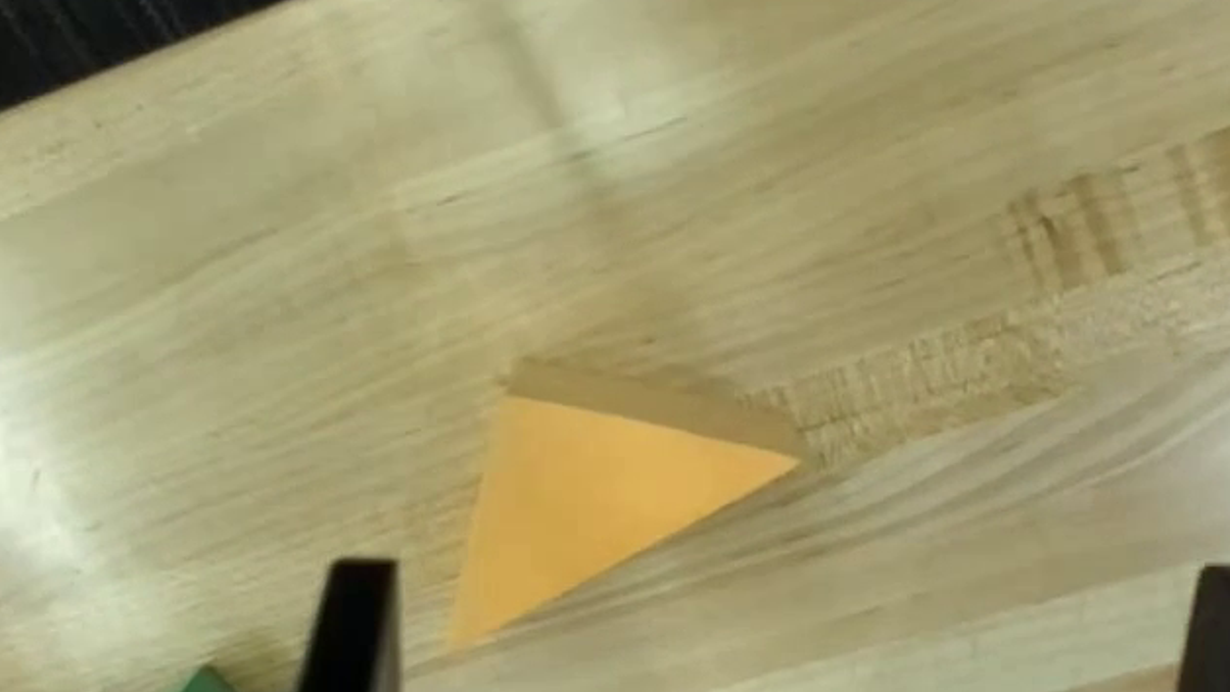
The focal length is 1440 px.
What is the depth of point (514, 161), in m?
0.364
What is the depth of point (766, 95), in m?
0.353
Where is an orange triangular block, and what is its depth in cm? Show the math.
Location: (610, 485)
Edge pixels: (531, 360), (636, 555)
Size in the image = √((636 − 531)² + (555 − 360)²) = 221 px
Actual size ≈ 5.8 cm
Depth = focal length × actual size ÷ size in the image = 1440 × 5.8 ÷ 221 = 37.8 cm
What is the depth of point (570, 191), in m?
0.365
